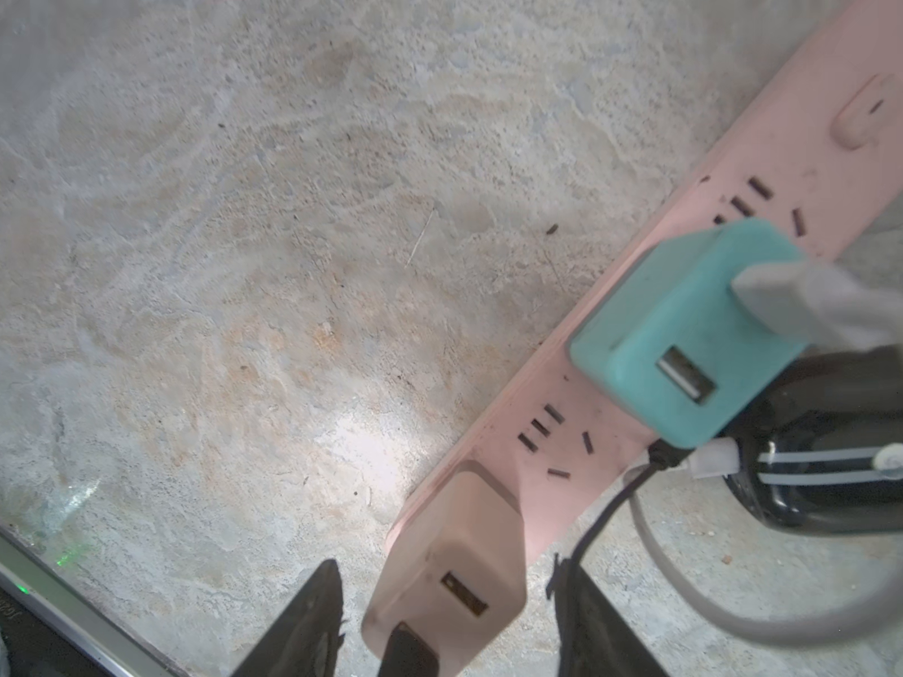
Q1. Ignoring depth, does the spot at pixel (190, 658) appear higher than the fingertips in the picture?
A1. no

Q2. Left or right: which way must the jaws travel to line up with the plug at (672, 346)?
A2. right

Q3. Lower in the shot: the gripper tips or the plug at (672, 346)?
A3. the gripper tips

